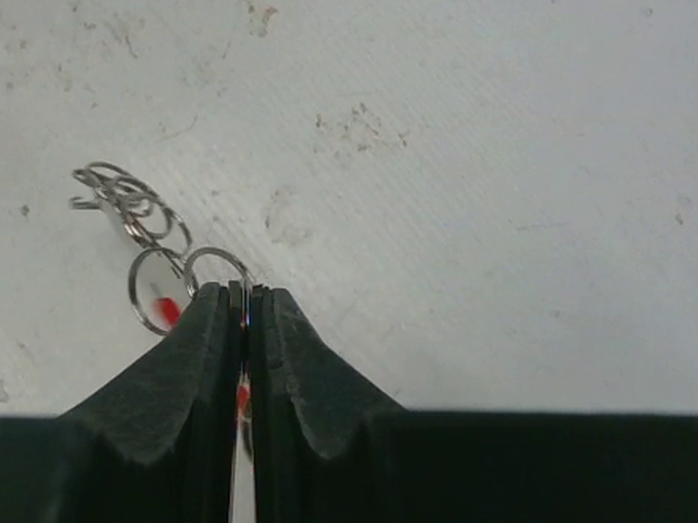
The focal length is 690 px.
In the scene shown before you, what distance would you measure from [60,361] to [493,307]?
162 millimetres

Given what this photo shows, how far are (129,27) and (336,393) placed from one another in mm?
243

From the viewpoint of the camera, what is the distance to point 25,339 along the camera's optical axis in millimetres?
245

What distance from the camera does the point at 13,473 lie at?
3.1 centimetres

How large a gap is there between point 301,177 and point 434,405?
0.325 feet

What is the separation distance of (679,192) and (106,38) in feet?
0.793

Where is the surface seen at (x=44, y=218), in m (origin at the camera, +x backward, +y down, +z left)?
(-0.256, -0.017, 0.120)

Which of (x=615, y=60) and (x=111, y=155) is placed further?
(x=615, y=60)

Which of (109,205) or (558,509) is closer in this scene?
(558,509)

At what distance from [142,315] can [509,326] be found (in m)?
0.136

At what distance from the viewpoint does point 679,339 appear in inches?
10.62

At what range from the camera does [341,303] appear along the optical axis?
26.0cm

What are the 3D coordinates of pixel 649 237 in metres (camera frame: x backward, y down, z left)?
(-0.278, -0.010, -0.114)

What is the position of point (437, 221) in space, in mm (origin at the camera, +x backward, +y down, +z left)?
(-272, -16, -33)

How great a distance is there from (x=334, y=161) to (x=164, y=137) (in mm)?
70

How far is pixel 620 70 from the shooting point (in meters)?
0.295

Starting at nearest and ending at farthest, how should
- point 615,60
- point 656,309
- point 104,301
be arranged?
point 104,301 < point 656,309 < point 615,60

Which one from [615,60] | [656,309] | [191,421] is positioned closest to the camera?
[191,421]

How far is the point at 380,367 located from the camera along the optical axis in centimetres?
25.6

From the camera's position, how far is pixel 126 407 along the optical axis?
78 millimetres

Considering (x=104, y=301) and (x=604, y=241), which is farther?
(x=604, y=241)

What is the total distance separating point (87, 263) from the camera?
25.4 centimetres

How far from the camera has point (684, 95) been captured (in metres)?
0.295
